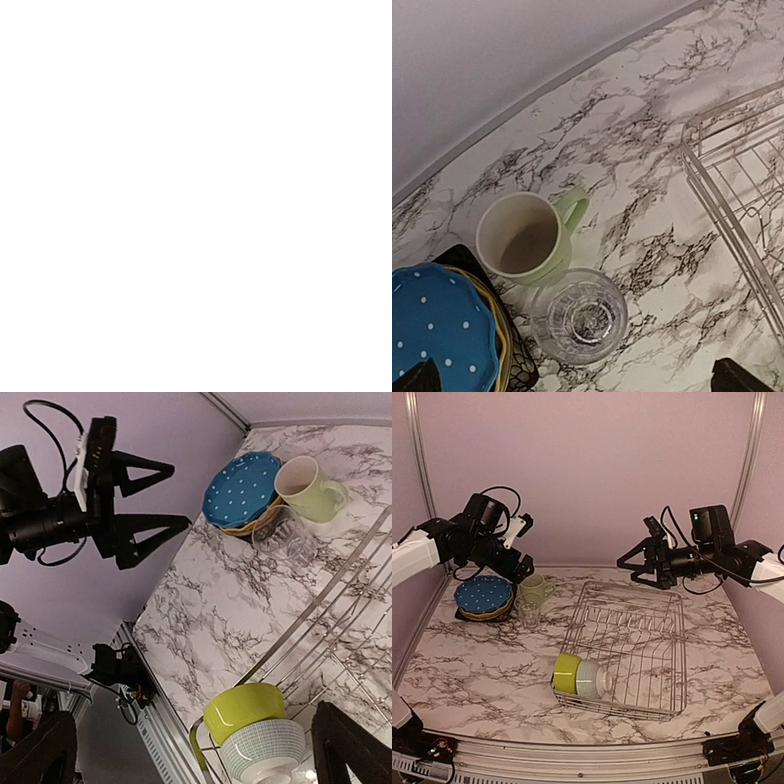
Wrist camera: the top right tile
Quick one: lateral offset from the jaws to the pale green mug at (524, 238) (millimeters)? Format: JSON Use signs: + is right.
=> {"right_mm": -52}
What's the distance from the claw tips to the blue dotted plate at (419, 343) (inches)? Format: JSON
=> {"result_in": 11.6}
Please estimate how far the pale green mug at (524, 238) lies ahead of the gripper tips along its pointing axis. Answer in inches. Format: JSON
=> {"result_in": 9.6}
